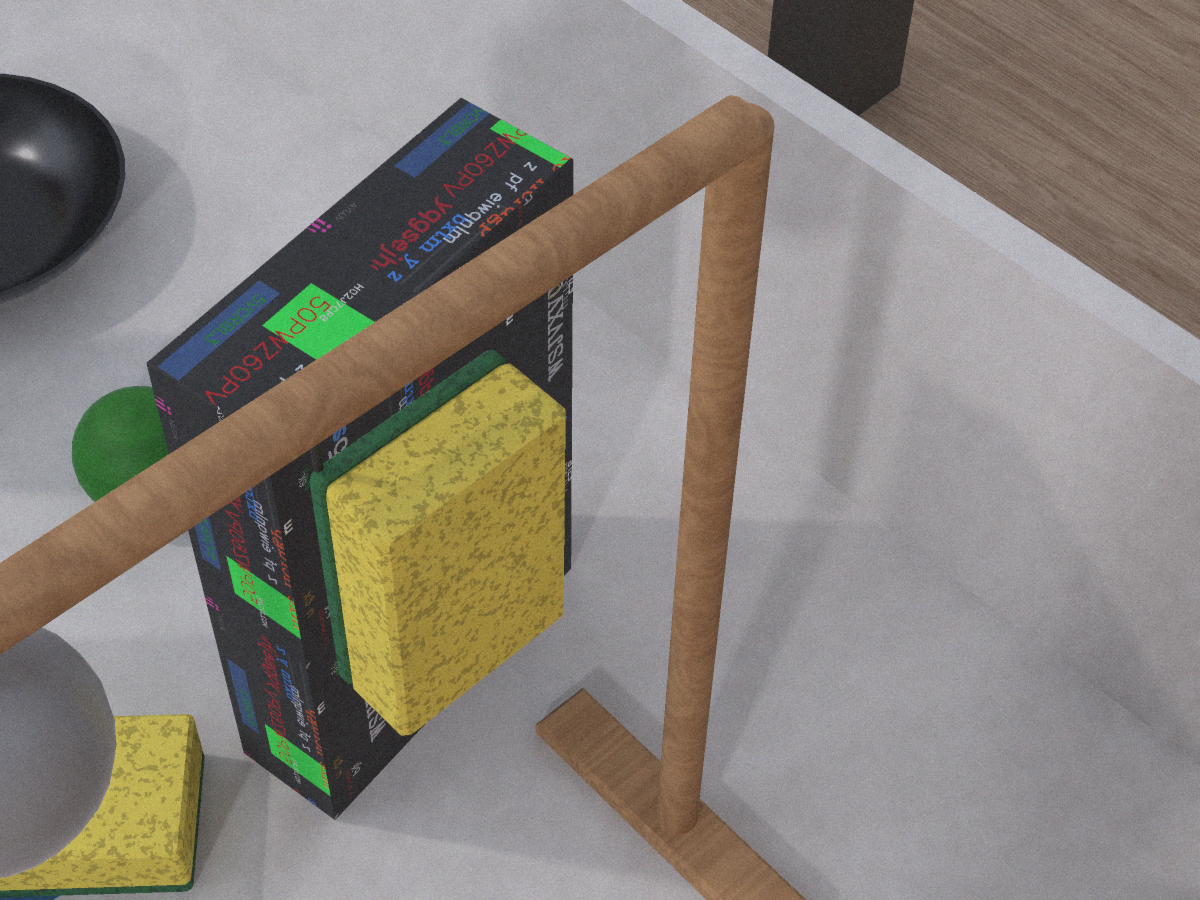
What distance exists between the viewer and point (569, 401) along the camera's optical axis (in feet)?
3.00

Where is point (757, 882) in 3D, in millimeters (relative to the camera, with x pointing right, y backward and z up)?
(70, -908, -192)

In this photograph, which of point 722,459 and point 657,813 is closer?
point 722,459

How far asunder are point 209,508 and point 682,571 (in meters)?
0.29

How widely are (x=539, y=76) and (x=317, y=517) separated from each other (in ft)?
1.74

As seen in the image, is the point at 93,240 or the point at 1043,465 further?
the point at 93,240

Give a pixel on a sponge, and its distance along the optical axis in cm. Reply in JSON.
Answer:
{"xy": [444, 539], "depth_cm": 55.1}

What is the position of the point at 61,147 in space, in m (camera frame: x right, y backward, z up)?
(-0.311, -1.178, 0.175)

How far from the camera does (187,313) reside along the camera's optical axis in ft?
3.69

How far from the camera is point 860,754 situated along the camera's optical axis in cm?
96.2

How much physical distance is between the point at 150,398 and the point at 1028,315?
42.8 centimetres

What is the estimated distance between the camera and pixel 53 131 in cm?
118.0

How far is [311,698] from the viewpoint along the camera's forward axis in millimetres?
850

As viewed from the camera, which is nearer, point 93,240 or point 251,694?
point 251,694

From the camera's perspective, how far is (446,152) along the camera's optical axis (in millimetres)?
799

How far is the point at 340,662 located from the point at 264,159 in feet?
2.11

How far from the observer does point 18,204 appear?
116.8cm

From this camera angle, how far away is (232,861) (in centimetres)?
92.3
